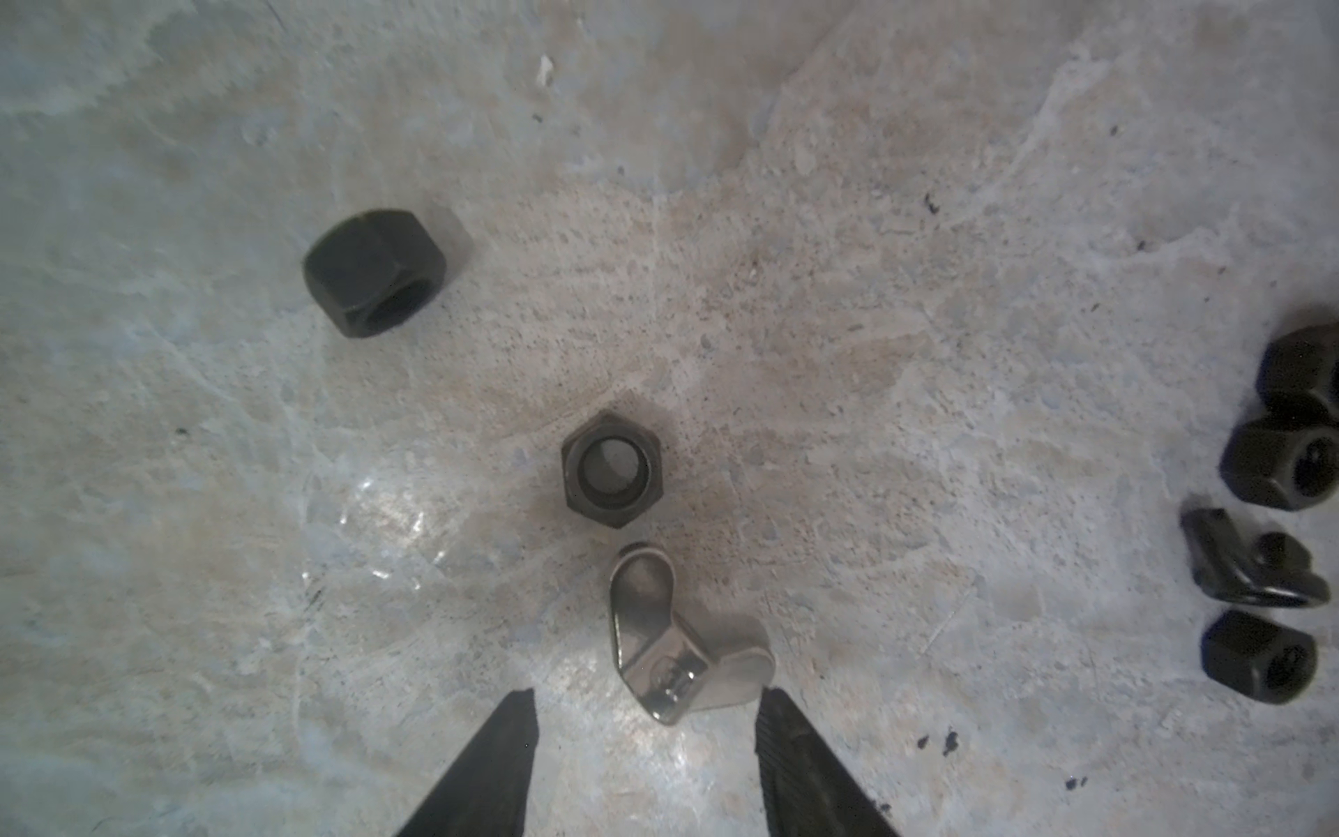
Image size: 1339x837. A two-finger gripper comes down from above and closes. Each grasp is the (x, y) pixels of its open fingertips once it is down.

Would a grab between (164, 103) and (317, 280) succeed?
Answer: No

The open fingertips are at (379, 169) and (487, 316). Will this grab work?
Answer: Yes

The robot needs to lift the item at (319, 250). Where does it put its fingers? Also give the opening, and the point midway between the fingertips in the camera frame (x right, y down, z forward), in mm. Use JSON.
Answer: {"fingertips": [[324, 197], [460, 352]], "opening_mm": 35, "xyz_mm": [-49, -30, 91]}

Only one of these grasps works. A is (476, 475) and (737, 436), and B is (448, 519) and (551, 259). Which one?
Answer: A

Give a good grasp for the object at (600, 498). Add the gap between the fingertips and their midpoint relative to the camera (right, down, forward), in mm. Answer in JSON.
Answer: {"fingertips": [[516, 488], [703, 442]], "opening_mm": 42, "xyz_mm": [-8, 5, 104]}

